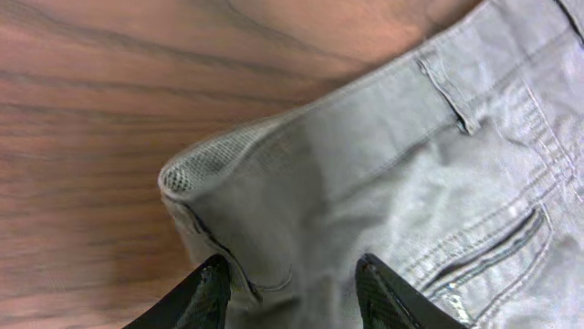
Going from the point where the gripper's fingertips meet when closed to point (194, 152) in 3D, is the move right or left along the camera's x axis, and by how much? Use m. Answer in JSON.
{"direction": "left", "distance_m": 0.037}

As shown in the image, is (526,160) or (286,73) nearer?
(286,73)

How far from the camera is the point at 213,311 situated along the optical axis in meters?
0.079

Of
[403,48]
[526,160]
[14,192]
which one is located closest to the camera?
[14,192]

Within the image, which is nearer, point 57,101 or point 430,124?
point 57,101

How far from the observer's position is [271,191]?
120 millimetres

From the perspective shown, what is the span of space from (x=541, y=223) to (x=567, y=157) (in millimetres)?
50

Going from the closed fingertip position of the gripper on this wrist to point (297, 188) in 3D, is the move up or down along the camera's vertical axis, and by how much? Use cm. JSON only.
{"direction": "up", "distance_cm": 2.4}

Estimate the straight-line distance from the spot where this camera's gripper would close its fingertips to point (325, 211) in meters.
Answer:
0.038

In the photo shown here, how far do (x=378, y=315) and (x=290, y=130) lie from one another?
7.7cm

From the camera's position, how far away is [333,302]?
0.127m

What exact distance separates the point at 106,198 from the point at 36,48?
0.056 meters

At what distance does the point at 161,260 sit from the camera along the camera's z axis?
0.108 meters

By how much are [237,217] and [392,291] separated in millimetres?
64

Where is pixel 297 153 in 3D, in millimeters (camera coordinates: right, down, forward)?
(1, -5, 126)

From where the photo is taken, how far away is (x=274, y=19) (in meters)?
0.130

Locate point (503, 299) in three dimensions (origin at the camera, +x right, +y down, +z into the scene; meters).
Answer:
(0.114, 0.073, 0.160)

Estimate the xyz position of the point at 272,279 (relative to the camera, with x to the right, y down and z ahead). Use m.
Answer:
(-0.009, 0.045, 0.117)

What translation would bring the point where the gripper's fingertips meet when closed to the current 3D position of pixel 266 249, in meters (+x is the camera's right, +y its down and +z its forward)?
(-0.010, 0.000, 0.021)

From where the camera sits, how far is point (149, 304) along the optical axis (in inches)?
4.16

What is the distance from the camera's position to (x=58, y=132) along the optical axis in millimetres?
101

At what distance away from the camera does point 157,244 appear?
0.351ft

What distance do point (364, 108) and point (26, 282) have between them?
143mm

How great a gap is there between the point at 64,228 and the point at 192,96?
2.51 inches

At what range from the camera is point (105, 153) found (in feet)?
0.344

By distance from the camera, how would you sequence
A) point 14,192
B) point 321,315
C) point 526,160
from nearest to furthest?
1. point 14,192
2. point 321,315
3. point 526,160

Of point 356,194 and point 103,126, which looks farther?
point 356,194
